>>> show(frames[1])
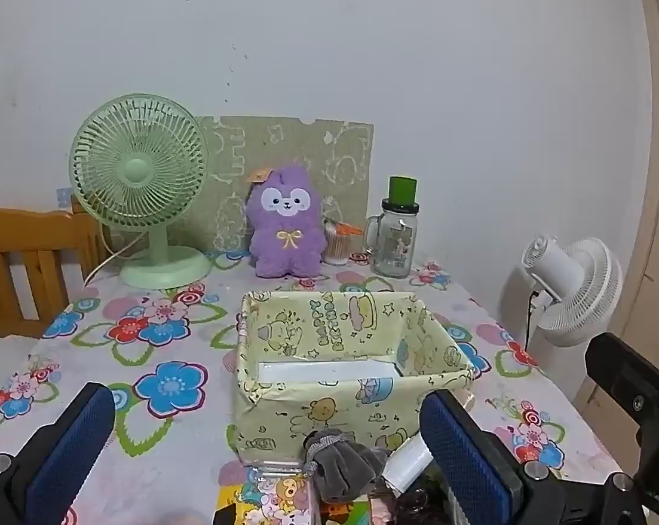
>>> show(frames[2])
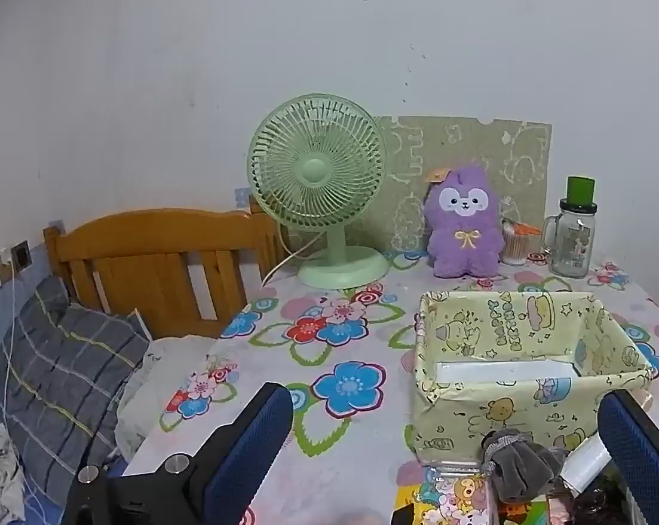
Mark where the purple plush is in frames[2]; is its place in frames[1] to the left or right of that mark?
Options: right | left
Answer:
left
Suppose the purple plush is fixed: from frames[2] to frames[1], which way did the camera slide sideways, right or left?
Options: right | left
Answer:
right
